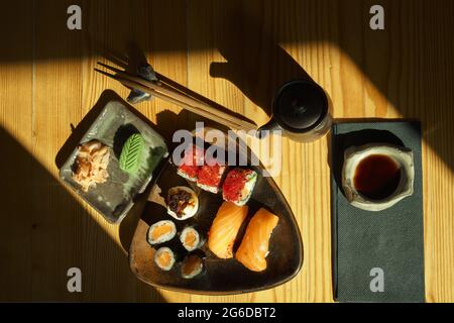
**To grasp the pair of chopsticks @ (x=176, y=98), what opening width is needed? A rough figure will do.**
around 2cm

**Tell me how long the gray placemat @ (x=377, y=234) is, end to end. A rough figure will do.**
around 22cm

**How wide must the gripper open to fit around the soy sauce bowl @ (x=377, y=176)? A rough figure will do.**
around 9cm

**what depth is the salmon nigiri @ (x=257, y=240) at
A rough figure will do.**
around 80cm

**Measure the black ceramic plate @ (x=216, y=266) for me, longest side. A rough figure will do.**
around 22cm

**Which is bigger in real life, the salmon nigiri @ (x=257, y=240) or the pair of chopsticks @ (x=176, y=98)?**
the pair of chopsticks

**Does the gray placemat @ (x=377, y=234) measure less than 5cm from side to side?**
no

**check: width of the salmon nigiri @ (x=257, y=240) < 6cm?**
yes

